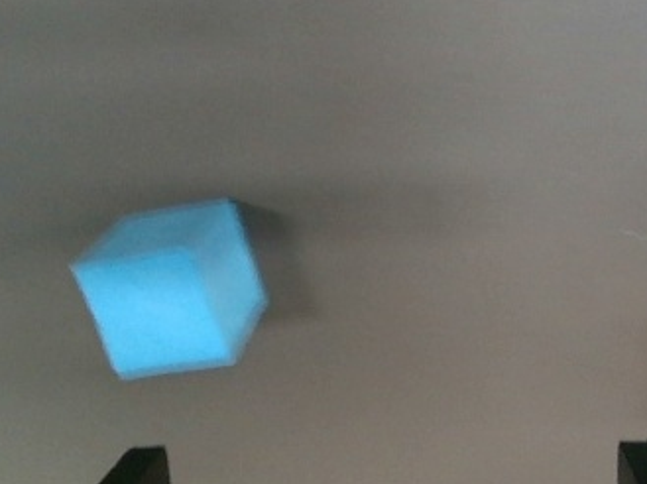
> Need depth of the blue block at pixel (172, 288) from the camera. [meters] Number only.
0.362
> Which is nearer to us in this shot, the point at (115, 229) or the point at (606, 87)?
point at (606, 87)
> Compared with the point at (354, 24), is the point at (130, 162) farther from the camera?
Yes.
